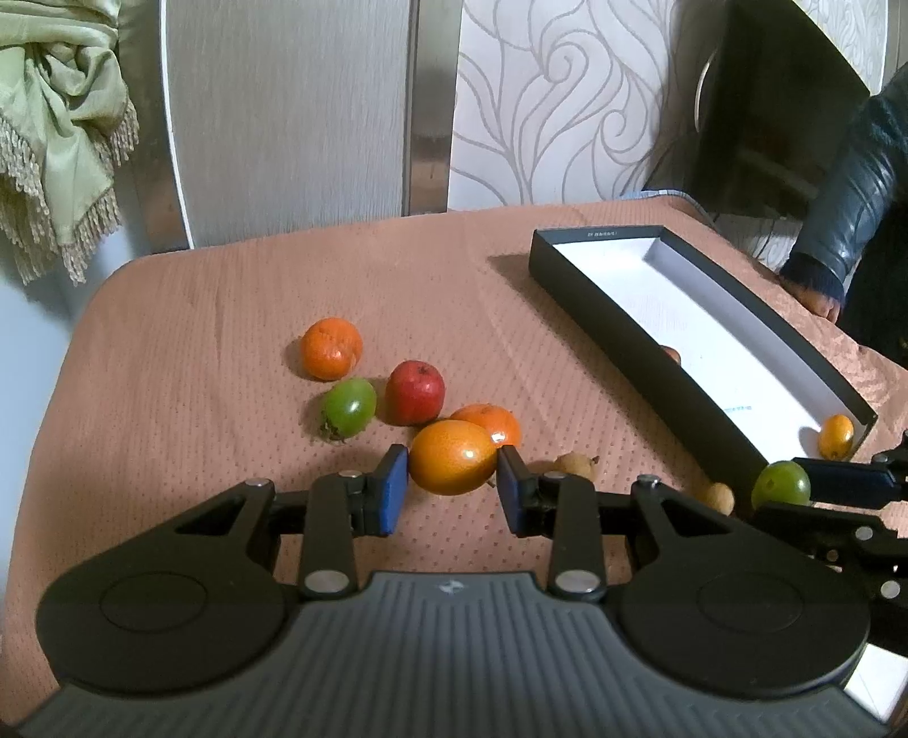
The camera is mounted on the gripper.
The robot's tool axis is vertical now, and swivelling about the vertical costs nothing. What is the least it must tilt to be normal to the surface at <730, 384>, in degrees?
about 1°
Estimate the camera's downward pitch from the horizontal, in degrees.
about 42°
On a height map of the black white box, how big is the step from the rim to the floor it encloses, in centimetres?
about 3.9 centimeters
